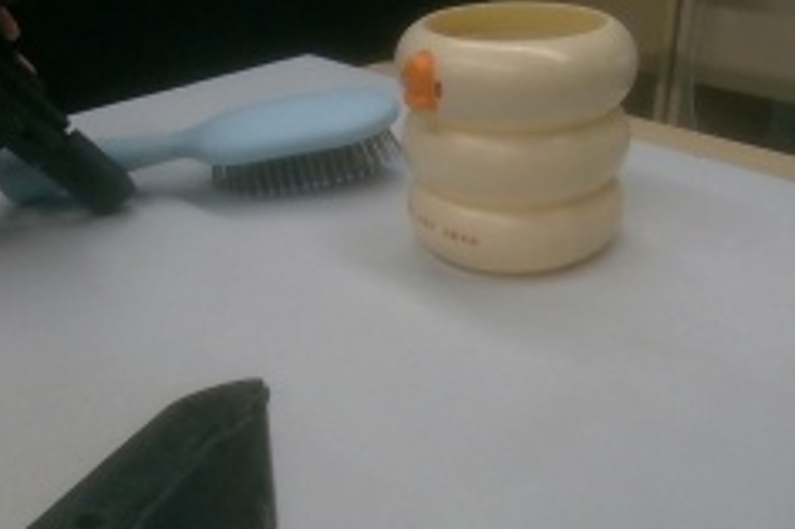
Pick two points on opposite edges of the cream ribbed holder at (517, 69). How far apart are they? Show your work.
Physical span ≈ 9.6 cm
Edges: (405, 136), (628, 136)
Span in pixels = 628 − 405 = 223 px
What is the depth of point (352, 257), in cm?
35.1
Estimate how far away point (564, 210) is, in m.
0.318
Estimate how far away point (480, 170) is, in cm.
30.2
